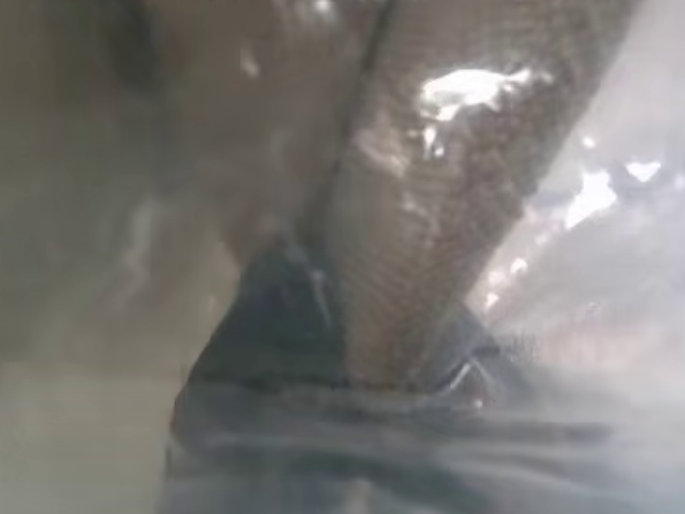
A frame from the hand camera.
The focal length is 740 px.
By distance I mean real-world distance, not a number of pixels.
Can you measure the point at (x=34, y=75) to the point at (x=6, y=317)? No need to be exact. My estimate is 4 cm.
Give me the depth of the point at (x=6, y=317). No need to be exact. 13 cm, roughly.
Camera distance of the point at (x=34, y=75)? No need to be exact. 13 cm, roughly.
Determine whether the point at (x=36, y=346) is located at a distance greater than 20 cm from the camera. no
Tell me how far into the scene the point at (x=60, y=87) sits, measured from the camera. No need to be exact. 13 cm, roughly.
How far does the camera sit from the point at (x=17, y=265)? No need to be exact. 13 cm from the camera.
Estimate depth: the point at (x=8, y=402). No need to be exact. Estimated at 13 cm.
